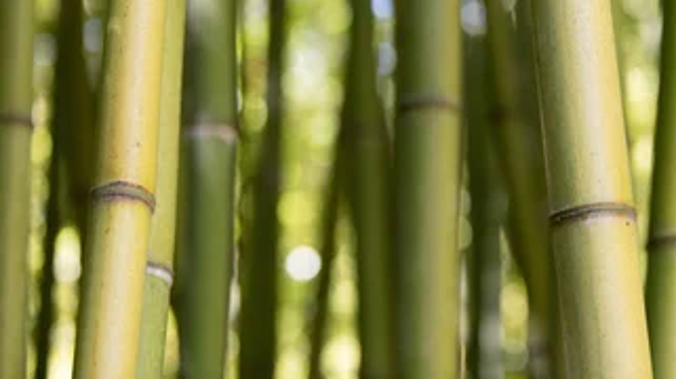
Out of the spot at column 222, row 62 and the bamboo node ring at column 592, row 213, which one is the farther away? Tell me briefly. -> The spot at column 222, row 62 is the farther one.
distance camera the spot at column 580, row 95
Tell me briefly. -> Roughly 1.61 m.
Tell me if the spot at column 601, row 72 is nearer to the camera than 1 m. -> No
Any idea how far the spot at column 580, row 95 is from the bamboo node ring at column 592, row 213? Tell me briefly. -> It comes to 0.07 m.
